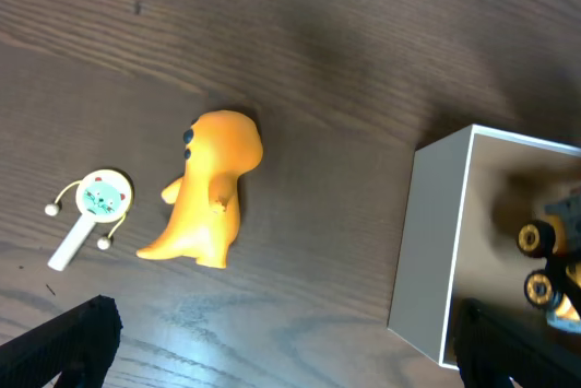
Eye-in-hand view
Of the two ends of the x-interval covering the orange toy @ 224,152 and the small white rattle toy @ 105,189, which, right or left, is set by the small white rattle toy @ 105,189?
left

If you guide a person sharing the camera's view toward the small white rattle toy @ 105,189 by clock directions, with 12 straight ahead, is it closer to 3 o'clock or 9 o'clock?
9 o'clock

